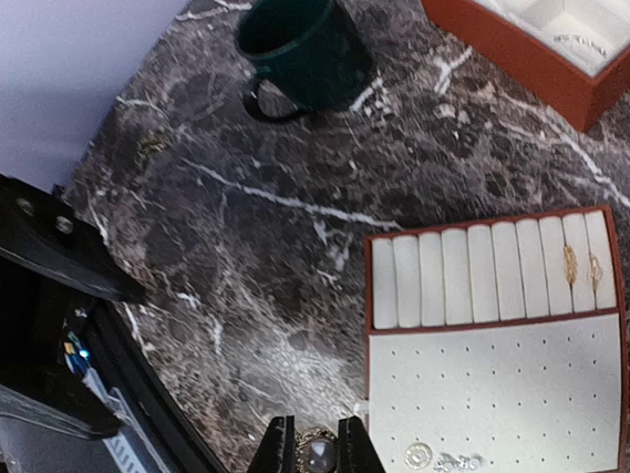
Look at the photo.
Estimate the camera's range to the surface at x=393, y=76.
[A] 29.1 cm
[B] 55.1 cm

[A] 29.1 cm

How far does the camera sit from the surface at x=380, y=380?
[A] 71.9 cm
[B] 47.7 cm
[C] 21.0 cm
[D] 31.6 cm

[C] 21.0 cm

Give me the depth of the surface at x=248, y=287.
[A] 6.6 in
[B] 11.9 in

[B] 11.9 in

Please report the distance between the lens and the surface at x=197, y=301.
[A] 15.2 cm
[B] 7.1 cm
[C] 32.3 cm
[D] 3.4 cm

[C] 32.3 cm

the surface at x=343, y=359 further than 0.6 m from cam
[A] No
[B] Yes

[A] No

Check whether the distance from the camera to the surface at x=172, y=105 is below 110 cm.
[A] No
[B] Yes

[B] Yes

